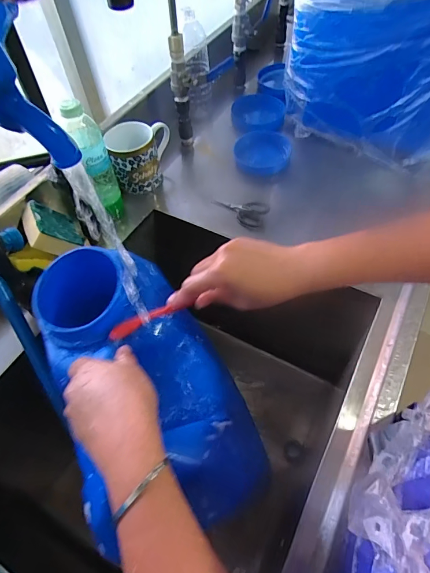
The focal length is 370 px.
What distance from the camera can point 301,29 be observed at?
2.154 feet

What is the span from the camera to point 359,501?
24.4cm

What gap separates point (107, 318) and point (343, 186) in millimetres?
532

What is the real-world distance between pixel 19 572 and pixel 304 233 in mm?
605

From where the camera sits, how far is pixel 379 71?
0.638 meters

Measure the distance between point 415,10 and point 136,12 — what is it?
0.540 meters

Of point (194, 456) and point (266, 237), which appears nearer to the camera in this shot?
point (194, 456)

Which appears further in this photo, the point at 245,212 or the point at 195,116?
the point at 195,116

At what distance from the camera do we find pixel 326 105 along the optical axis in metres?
0.730

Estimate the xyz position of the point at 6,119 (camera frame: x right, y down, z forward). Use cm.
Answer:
(-13.6, -10.9, 24.3)

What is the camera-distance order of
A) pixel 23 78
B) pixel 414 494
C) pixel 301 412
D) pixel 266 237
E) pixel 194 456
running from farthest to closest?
pixel 301 412
pixel 266 237
pixel 23 78
pixel 194 456
pixel 414 494

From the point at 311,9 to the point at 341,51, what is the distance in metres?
0.082

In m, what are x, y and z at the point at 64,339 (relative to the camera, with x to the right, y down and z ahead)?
(-0.166, 0.058, 0.410)

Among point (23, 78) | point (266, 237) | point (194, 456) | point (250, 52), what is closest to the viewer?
point (194, 456)

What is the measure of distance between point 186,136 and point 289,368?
1.857ft

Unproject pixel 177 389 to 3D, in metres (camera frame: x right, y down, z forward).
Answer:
(-0.040, 0.111, 0.402)

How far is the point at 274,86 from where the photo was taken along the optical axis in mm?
912

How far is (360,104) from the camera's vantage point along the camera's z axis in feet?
2.291

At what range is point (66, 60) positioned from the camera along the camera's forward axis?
68.5 cm

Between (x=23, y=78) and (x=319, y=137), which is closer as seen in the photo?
(x=23, y=78)

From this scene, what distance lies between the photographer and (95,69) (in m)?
0.738

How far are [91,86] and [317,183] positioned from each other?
1.582 feet

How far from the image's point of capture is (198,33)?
0.740 m
